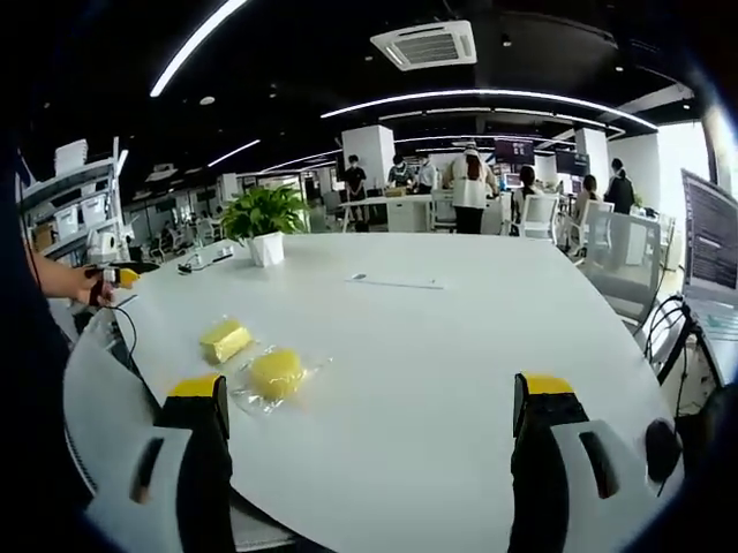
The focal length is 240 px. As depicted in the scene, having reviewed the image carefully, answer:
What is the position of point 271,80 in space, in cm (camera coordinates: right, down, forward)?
(-133.3, -260.0, 229.8)

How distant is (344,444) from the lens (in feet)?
0.745

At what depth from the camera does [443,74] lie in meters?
2.559

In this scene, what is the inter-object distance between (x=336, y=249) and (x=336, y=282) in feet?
1.234

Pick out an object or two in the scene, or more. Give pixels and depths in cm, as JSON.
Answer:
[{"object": "white table", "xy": [461, 346], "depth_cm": 37.1}]

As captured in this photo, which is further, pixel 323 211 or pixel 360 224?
pixel 323 211

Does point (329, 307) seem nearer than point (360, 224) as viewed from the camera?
Yes

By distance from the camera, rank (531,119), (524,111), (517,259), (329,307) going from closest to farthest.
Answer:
(329,307) < (517,259) < (524,111) < (531,119)

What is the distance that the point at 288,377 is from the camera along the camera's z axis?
0.968ft

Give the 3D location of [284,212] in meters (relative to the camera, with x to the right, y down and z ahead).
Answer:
(-0.332, -0.232, 0.875)

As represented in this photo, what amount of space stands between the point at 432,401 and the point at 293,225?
83.3 cm

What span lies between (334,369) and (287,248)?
3.097 feet

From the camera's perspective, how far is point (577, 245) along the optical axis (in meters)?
2.063

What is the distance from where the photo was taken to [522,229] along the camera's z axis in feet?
6.761

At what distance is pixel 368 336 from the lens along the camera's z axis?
1.415 feet

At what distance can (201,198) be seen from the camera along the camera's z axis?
5.084 metres

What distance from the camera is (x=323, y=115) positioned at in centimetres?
382.3

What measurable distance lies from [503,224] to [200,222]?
6199 millimetres
